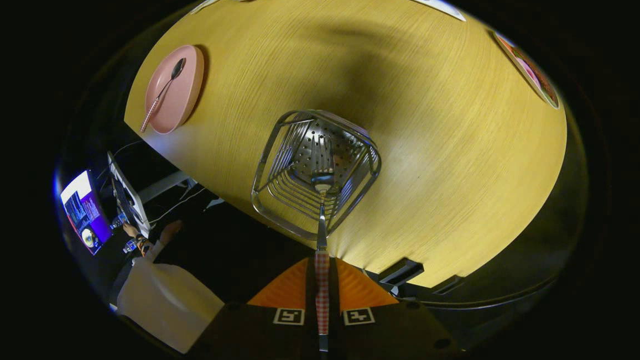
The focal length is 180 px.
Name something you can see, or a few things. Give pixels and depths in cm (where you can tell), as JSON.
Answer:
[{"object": "matching spoon", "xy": [163, 90]}, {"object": "wooden worktop", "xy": [436, 150], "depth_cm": 18.0}, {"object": "pink plate", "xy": [187, 93]}, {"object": "square chrome wire cutlery holder", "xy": [316, 171]}, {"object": "red-checked handle", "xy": [322, 287]}]

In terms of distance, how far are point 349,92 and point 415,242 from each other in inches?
10.13

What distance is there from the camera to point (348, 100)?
180mm

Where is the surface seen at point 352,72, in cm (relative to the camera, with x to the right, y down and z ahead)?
(3.4, -13.8, 16.5)

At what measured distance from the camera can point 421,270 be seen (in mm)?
239

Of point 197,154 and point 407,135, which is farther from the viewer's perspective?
point 197,154

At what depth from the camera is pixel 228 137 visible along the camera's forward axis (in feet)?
0.764

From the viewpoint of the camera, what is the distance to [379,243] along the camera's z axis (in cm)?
25.1

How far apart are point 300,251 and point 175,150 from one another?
1.090 ft

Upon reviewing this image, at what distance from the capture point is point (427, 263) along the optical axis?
252mm

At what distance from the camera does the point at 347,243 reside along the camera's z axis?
263 millimetres

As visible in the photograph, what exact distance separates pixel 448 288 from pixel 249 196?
0.479m

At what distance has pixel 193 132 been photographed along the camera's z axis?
24.2 centimetres

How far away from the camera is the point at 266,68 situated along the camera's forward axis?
0.180 metres

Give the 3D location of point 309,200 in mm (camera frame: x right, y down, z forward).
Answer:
(-14, 31, 238)

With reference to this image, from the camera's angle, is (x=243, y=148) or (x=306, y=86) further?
(x=243, y=148)

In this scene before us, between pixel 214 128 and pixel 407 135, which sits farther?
pixel 214 128

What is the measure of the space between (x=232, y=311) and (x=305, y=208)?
0.649 feet
